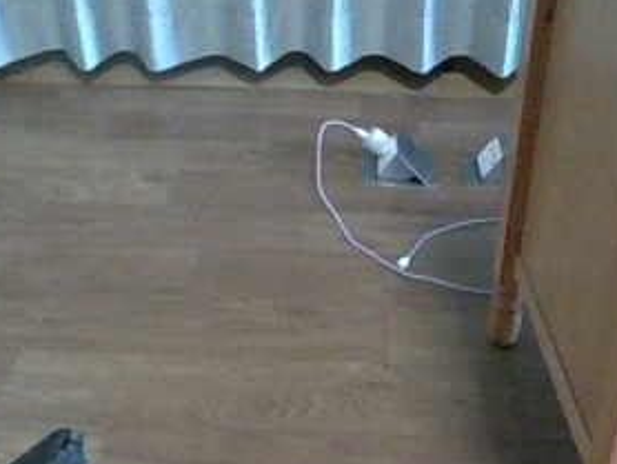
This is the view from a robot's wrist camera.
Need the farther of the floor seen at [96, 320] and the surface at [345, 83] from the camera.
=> surface at [345, 83]
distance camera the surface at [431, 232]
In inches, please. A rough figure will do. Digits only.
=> 49
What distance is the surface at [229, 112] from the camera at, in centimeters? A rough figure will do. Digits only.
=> 164
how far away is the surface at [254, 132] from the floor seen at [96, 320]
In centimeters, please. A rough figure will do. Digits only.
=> 59
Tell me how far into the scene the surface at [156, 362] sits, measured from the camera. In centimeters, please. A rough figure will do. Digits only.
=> 99
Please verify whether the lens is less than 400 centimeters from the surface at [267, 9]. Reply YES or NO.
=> YES
